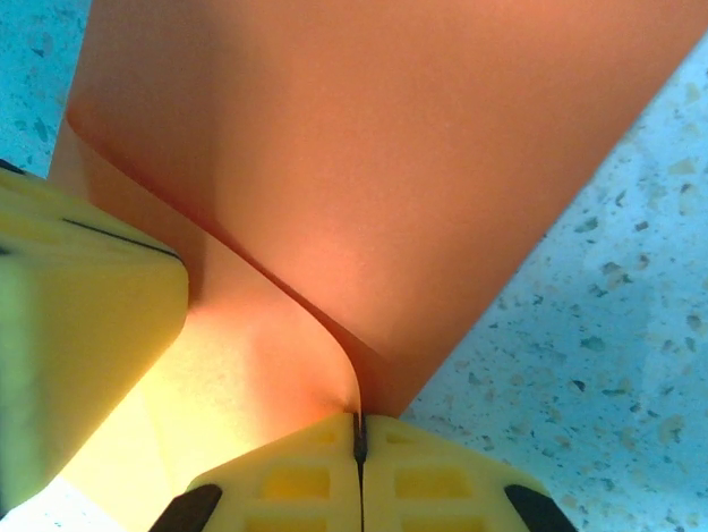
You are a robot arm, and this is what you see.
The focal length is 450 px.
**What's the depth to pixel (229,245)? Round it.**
9 centimetres

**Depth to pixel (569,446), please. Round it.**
8 centimetres

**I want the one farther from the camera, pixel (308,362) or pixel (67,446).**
Pixel (308,362)

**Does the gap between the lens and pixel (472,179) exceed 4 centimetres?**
Yep

